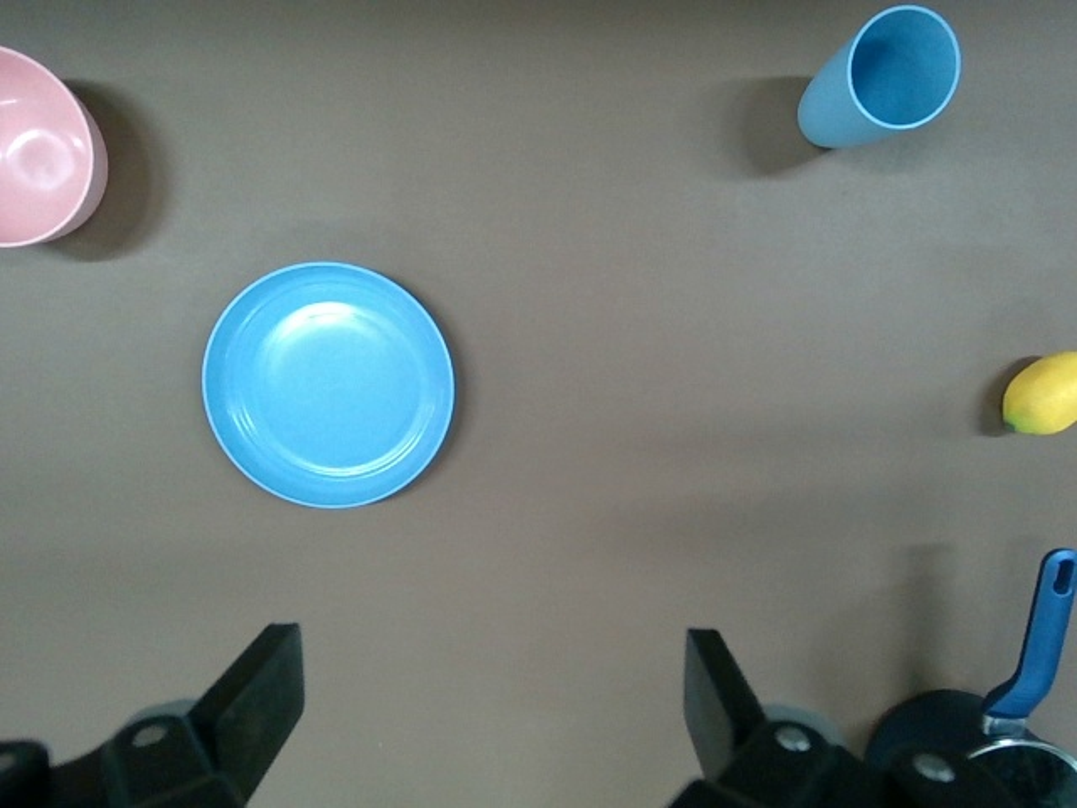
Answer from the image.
**Question:** Point to a blue plate.
**Answer:** 328,384

